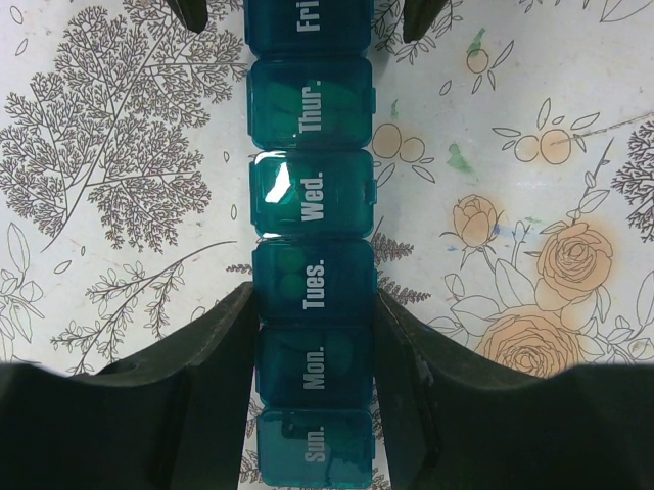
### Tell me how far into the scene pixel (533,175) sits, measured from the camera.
5.7 inches

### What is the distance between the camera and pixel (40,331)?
6.5 inches

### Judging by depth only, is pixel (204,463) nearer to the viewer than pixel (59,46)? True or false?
true

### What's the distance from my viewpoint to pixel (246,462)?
6.4 inches

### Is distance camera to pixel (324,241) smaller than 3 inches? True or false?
false

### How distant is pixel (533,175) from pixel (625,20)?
2.4 inches

